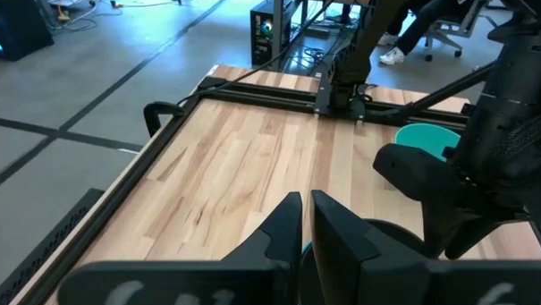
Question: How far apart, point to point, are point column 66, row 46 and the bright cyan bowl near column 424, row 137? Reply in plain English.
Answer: About 12 feet apart.

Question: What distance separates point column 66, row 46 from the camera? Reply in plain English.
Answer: It's about 10 feet away.

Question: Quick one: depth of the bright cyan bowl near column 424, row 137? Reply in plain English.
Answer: Estimated at 2 feet.

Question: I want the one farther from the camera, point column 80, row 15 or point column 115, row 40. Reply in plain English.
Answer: Probably point column 80, row 15.

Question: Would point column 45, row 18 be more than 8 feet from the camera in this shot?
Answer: Yep

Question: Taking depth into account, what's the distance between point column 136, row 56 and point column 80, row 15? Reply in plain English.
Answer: The distance is about 5 feet.

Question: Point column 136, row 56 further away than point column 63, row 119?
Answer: Yep

